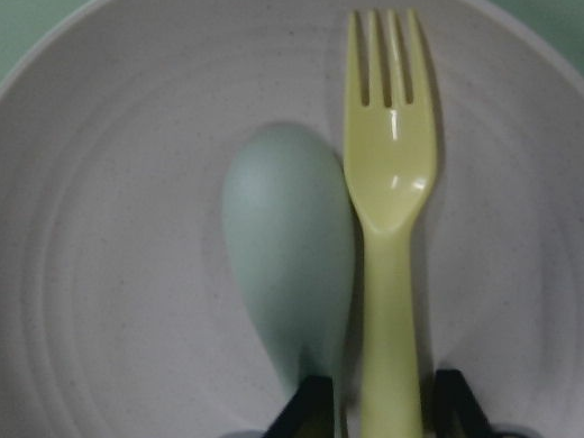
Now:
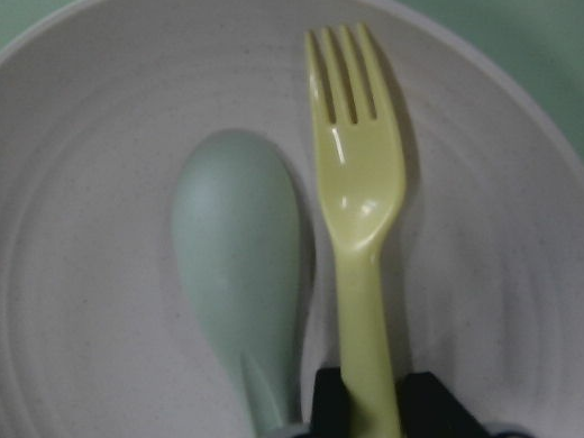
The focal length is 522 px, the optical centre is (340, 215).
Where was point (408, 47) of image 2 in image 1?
[455, 26]
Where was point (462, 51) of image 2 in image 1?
[510, 28]
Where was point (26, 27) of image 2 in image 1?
[68, 11]
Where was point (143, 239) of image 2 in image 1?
[181, 220]
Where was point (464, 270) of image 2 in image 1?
[502, 249]
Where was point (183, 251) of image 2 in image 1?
[226, 228]
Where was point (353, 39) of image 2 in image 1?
[399, 19]
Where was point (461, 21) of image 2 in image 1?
[499, 6]
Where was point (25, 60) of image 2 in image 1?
[75, 38]
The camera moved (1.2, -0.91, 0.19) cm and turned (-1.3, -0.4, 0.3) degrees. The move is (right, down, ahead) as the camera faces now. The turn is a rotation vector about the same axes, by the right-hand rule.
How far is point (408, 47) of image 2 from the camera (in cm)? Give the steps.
In image 1: (455, 26)
Lens distortion: small
Without the rotation = (455, 26) rotated by (1.3, 0.4, -0.3) degrees = (459, 12)
Parallax in x = 459 − 408 = 51 px
Pixels from centre = 459 − 340 = 119 px
Depth = (focal length × move right − pixels from centre × move ahead) / parallax = (522 × 1.2 − 119 × 0.19) / 51 = (626.4 − 22.61) / 51 = 603.79 / 51 = 11.8 cm
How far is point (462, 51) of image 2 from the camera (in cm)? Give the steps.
In image 1: (510, 28)
Lens distortion: small
Without the rotation = (510, 28) rotated by (1.3, 0.4, -0.3) degrees = (514, 13)
Parallax in x = 514 − 462 = 52 px
Pixels from centre = 514 − 340 = 174 px
Depth = (focal length × move right − pixels from centre × move ahead) / parallax = (522 × 1.2 − 174 × 0.19) / 52 = (626.4 − 33.06) / 52 = 593.34 / 52 = 11.4 cm
